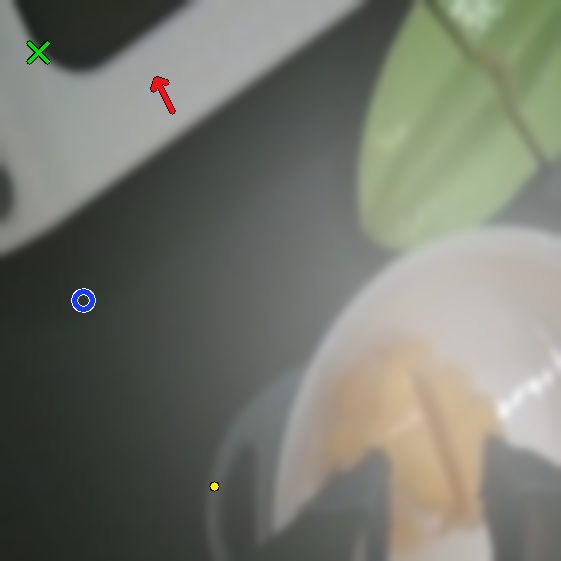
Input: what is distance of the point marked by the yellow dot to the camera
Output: ~0.221 m.
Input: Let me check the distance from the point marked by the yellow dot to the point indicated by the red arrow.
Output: ~0.091 m.
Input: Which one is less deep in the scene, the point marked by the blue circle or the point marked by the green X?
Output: The point marked by the green X.
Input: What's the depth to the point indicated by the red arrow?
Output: ~0.191 m.
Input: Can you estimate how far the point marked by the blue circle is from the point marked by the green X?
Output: ~0.057 m.
